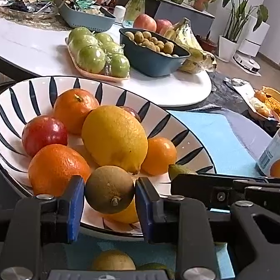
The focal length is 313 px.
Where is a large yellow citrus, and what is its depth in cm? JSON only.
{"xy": [114, 138], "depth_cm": 22.3}
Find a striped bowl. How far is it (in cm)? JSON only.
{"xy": [6, 119], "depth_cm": 23.2}
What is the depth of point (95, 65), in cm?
65.0
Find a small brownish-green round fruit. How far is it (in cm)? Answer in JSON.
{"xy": [109, 189], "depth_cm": 15.0}
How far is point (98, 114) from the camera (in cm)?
23.4
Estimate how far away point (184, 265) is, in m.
0.065
